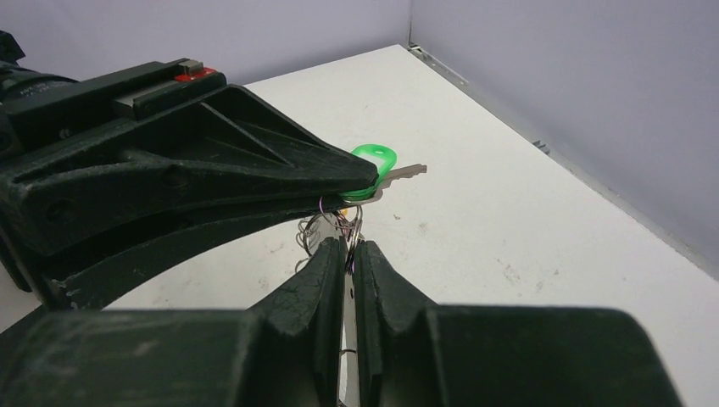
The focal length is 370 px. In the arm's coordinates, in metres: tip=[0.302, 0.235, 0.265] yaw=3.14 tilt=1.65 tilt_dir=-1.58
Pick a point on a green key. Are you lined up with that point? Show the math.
Green key: pixel (377, 159)
Going straight down, the gripper lands: below the picture
Error right in the picture ≈ 0.014 m
Error up in the picture ≈ 0.045 m
Picture right, in the arm's axes = (cos(yaw), sin(yaw)) = (cos(3.14), sin(3.14)) = (-1.000, 0.002)
Picture up, in the arm's axes = (-sin(yaw), cos(yaw)) = (-0.002, -1.000)
Move = error right × picture right + error up × picture up = 0.014 × (-1.000, 0.002) + 0.045 × (-0.002, -1.000) = (-0.014, -0.045) m
Goal = tip + move = (0.302, 0.235) + (-0.014, -0.045) = (0.288, 0.190) m
Distance to move = √((-0.014)² + (-0.045)²) = 0.047 m
Lined up (within 0.02 m)? 0.047 ≥ 0.02, so no
